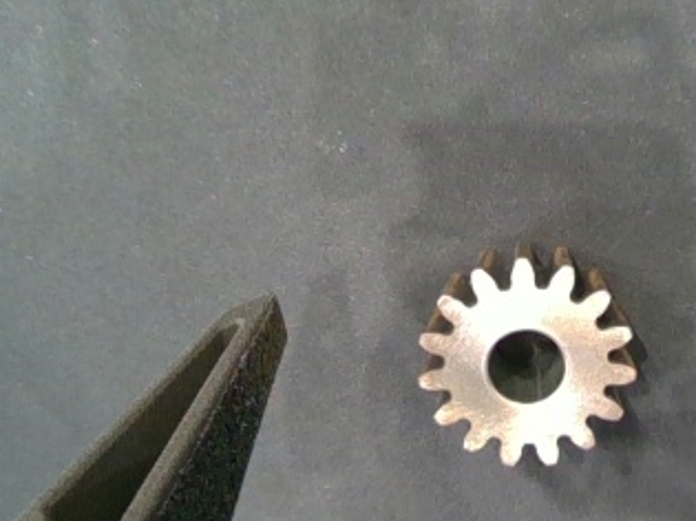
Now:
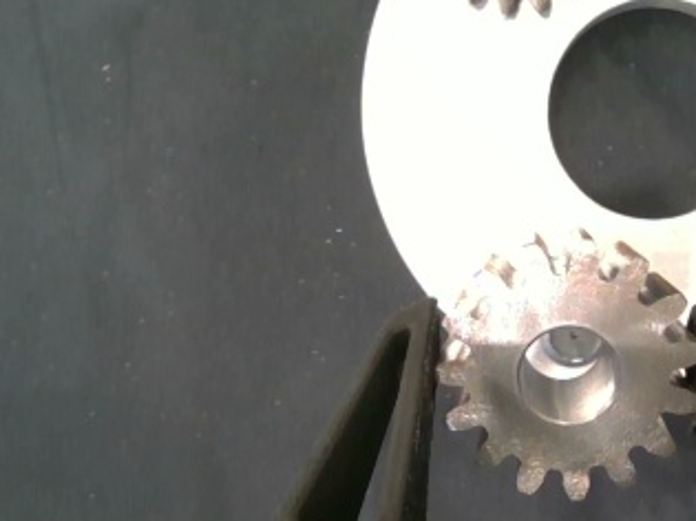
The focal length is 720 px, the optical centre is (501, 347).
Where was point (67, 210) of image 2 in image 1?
out of view
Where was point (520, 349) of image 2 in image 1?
moved
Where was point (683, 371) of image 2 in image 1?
on the gripper
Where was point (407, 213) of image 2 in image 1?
out of view
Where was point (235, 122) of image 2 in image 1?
out of view
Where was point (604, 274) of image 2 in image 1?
moved
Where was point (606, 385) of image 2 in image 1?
moved
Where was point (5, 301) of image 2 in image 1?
out of view
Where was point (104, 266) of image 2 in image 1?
out of view
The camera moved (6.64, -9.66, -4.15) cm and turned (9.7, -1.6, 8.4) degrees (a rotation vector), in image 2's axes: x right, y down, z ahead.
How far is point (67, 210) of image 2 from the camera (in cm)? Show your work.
Match in image 1: out of view, so can't triangulate
Depth by eye ≈ 18.0 cm
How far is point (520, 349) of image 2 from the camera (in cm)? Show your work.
Match in image 1: it moved, so can't triangulate
Depth by eye ≈ 10.9 cm
